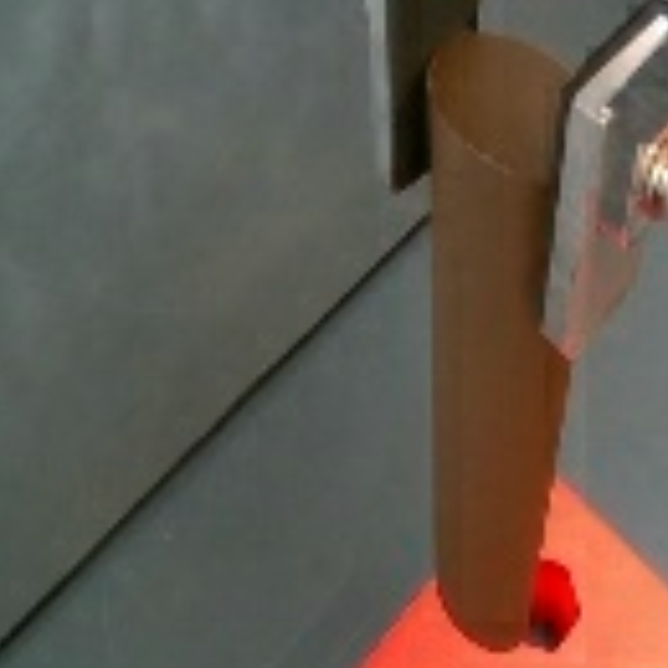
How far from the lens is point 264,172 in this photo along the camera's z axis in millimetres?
465

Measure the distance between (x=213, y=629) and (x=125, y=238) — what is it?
0.16 metres

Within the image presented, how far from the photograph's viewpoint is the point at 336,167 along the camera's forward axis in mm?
485

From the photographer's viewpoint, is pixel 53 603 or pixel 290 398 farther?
pixel 290 398

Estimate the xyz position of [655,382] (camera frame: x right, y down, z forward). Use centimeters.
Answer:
(18.5, 2.1, 44.4)

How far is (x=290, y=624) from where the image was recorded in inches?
15.84

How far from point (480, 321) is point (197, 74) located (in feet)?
1.05

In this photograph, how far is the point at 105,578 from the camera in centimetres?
42.8

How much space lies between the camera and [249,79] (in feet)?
1.51

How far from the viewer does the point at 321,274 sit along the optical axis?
1.581ft

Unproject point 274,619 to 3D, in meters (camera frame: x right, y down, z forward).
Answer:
(-0.029, 0.107, 0.405)

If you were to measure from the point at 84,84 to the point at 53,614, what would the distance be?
200 mm

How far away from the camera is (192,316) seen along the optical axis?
449mm

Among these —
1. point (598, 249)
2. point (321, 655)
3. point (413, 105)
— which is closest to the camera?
point (598, 249)

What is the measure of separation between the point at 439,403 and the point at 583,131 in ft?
0.28

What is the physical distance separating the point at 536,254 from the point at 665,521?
0.30 meters

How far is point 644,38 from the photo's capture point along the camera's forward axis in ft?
0.38

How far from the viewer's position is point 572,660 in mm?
326

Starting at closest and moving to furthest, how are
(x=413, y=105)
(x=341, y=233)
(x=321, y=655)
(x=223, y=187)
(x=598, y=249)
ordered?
(x=598, y=249)
(x=413, y=105)
(x=321, y=655)
(x=223, y=187)
(x=341, y=233)

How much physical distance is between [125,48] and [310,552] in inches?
8.48

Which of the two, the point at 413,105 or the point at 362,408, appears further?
the point at 362,408

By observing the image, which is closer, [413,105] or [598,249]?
[598,249]

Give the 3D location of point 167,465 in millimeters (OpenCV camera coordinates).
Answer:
(-88, 53, 445)
